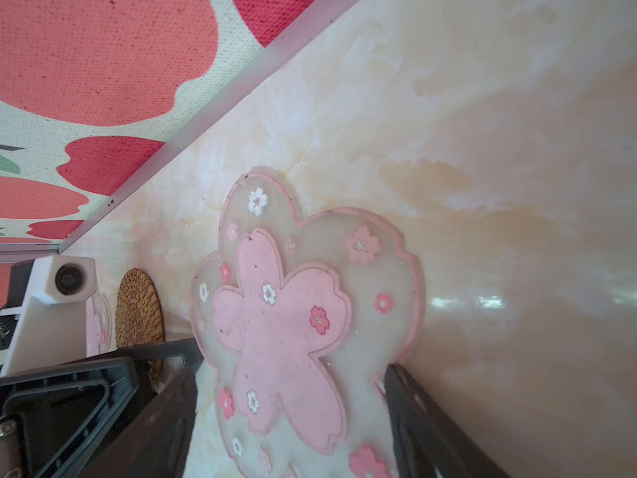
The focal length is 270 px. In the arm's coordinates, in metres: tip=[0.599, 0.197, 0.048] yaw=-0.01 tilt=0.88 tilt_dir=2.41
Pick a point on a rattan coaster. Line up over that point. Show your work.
Rattan coaster: at (139, 326)
Where the gripper would land: (331, 356)
Offset right in the picture ≈ -0.201 m
Offset up in the picture ≈ -0.021 m (measured parallel to the ground, though from here the point appears above the landing spot)
Picture right, in the arm's axes = (cos(yaw), sin(yaw)) = (cos(-0.01), sin(-0.01)) = (1.000, -0.010)
Picture up, in the arm's axes = (-sin(yaw), cos(yaw)) = (0.010, 1.000)
Move = offset right × picture right + offset up × picture up = -0.201 × (1.000, -0.010) + (-0.021) × (0.010, 1.000) = (-0.201, -0.019) m
Target = tip + move = (0.599, 0.197) + (-0.201, -0.019) = (0.398, 0.178) m
Distance to move = √((-0.201)² + (-0.019)²) = 0.202 m
Lined up before moving (within 0.02 m)? 0.202 ≥ 0.02, so no
